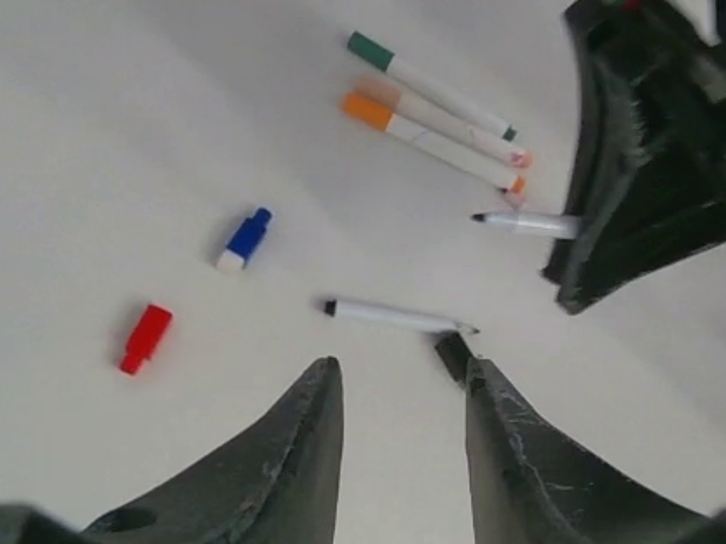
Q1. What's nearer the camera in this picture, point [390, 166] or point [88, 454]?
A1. point [88, 454]

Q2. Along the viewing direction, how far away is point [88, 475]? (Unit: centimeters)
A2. ~33.4 cm

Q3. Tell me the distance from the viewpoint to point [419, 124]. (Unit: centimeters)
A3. ~46.5 cm

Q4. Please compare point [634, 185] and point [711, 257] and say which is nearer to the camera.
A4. point [634, 185]

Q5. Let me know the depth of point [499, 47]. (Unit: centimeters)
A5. ~52.5 cm

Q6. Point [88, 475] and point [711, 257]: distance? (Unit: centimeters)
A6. ~40.0 cm

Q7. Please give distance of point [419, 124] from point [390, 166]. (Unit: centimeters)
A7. ~3.6 cm

